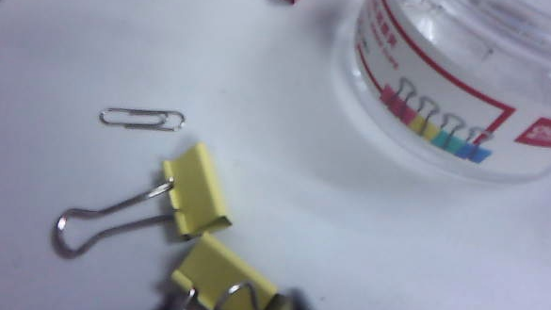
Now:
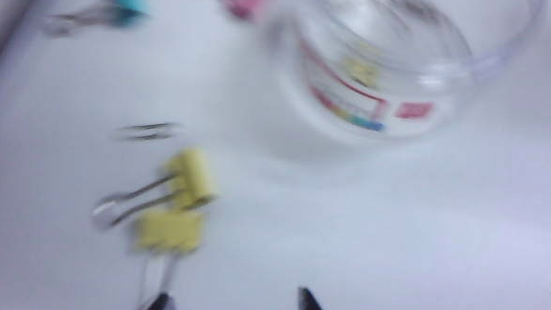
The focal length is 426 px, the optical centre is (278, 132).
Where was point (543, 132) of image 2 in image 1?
out of view
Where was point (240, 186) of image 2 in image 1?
[265, 216]
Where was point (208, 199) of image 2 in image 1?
[216, 226]
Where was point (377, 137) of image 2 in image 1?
[466, 171]
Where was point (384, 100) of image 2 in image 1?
[514, 109]
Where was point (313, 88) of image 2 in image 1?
[385, 89]
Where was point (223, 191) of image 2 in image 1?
[237, 217]
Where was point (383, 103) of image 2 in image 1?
[510, 114]
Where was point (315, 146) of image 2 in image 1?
[375, 173]
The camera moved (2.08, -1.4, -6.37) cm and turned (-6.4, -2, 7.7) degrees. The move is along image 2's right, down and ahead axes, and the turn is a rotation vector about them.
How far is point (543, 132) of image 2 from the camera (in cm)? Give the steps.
Match in image 1: out of view, so can't triangulate
Estimated depth ≈ 21.5 cm
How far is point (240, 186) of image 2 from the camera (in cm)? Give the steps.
Match in image 1: (265, 216)
Lens distortion: small
Corrected for the turn = (265, 216) rotated by (6.4, 2, -7.7) degrees = (288, 168)
Parallax in x = 288 - 240 = 48 px
Pixels from centre = 288 - 278 = 10 px
Depth = (focal length × move right - pixels from centre × move ahead) / parallax = (426 × 2.08 - 10 × (-6.37)) / 48 = (886.08 - (-63.7)) / 48 = 949.78 / 48 = 19.8 cm
